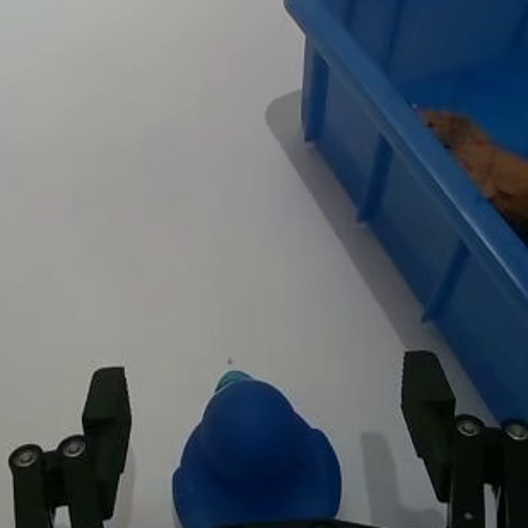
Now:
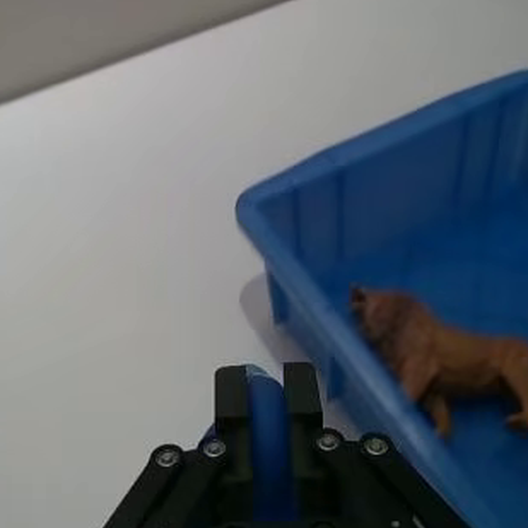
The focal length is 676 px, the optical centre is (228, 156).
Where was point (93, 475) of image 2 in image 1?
[88, 266]
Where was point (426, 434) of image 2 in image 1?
[499, 227]
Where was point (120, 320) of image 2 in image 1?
[131, 118]
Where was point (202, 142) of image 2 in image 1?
out of view
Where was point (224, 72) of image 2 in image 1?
out of view
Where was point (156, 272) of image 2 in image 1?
[175, 76]
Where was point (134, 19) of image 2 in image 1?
out of view
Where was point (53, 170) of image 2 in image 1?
out of view
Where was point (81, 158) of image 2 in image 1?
out of view
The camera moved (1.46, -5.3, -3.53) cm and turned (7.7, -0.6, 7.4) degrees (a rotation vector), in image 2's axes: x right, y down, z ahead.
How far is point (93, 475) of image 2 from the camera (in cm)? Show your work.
Same point in image 1: (88, 266)
Lens distortion: small
With the camera's turn undone = (88, 266) rotated by (-7.7, 0.6, -7.4) degrees = (113, 379)
Parallax in y = 379 - 475 = -96 px
Pixels from centre = 379 - 156 = 223 px
Depth = (focal length * move down - pixels from centre * move ahead) / parallax = (676 * (-5.3) - 223 * (-3.53)) / (-96) = (-3582.8 - (-787.19)) / (-96) = -2795.61 / (-96) = 29.1 cm
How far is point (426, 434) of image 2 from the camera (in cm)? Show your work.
Same point in image 1: (499, 227)
Lens distortion: small
With the camera's turn undone = (499, 227) rotated by (-7.7, 0.6, -7.4) degrees = (526, 284)
Parallax in y = 284 - 434 = -150 px
Pixels from centre = 284 - 156 = 128 px
Depth = (focal length * move down - pixels from centre * move ahead) / parallax = (676 * (-5.3) - 128 * (-3.53)) / (-150) = (-3582.8 - (-451.84)) / (-150) = -3130.96 / (-150) = 20.9 cm
